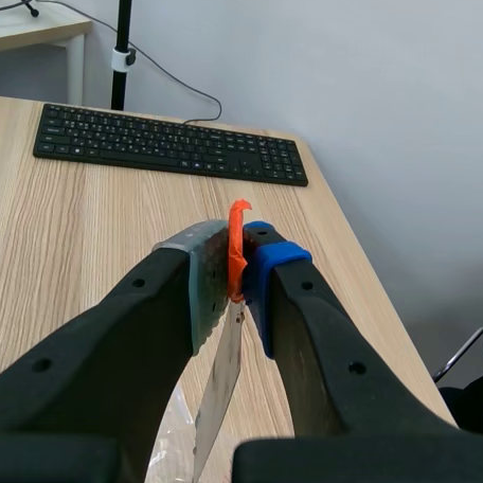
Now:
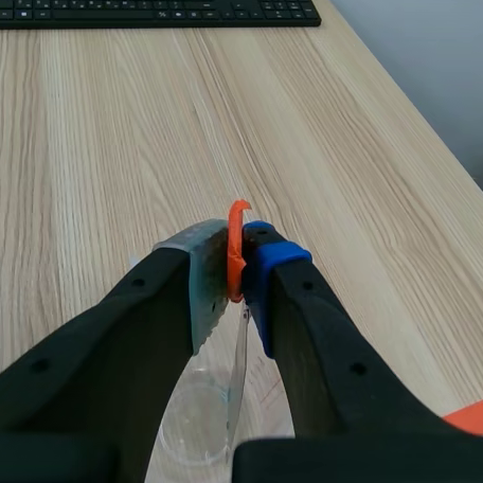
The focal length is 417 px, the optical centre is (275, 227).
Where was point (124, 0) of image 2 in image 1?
[156, 148]
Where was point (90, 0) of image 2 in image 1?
[130, 145]
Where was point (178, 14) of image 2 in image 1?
[197, 164]
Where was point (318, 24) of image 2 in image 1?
[305, 185]
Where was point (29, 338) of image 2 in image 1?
hidden
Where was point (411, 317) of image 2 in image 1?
hidden
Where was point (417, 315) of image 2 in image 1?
hidden
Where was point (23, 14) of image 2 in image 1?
[77, 150]
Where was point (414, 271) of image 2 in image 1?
hidden
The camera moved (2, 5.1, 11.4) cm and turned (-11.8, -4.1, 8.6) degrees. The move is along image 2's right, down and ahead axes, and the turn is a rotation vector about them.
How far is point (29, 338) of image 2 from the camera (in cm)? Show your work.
Same point in image 1: hidden, so can't triangulate
Estimated depth: about 26.9 cm
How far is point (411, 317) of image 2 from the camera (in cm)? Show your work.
Same point in image 1: hidden, so can't triangulate
Estimated depth: about 32.5 cm
